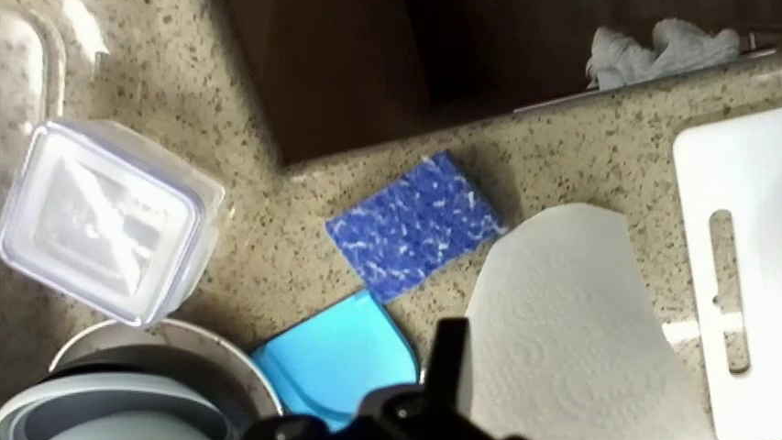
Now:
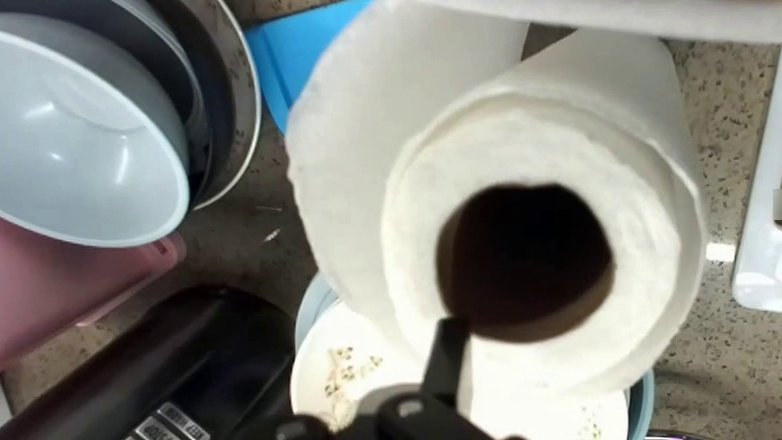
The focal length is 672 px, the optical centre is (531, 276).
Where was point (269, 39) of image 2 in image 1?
[273, 352]
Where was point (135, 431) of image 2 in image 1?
out of view
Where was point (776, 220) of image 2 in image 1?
[731, 370]
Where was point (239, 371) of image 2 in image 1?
out of view
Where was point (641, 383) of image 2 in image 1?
out of view
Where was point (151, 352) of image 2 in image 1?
out of view
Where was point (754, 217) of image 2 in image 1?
[713, 375]
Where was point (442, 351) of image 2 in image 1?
on the gripper
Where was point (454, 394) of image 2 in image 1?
on the gripper
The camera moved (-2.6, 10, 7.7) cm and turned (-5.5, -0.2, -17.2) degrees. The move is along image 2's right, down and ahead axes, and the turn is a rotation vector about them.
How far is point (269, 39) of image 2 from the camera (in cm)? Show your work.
In image 1: (273, 352)
Lens distortion: small
Corrected for the turn = (273, 352) rotated by (5.5, 0.2, 17.2) degrees = (275, 209)
Shift in y = 209 - 39 = 170 px
Pixels from centre = 209 - 276 = -67 px
Depth = (focal length * move down - pixels from centre * move ahead) / shift = (672 * 10 - (-67) * 7.7) / 170 = (6720 - (-515.9)) / 170 = 7235.9 / 170 = 42.6 cm
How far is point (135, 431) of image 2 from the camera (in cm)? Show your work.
In image 1: out of view, so can't triangulate
Depth by eye ≈ 31.8 cm
